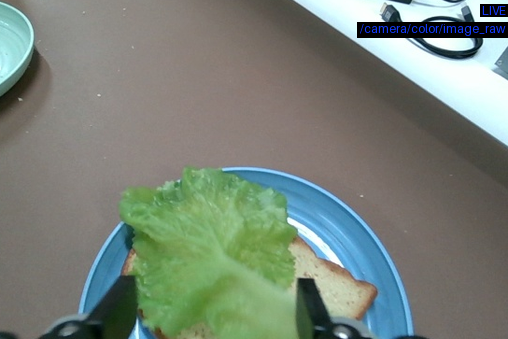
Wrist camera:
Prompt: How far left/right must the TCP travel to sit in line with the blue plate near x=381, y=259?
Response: 10.4 centimeters right.

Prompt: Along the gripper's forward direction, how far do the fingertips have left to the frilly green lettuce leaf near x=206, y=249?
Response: 4.5 centimeters.

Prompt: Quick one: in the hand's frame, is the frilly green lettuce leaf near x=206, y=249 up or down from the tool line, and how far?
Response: 0.4 centimeters up.

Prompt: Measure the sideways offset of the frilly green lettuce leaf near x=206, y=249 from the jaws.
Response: 0.9 centimeters left.

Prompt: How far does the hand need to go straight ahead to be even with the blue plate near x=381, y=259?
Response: 7.3 centimeters.

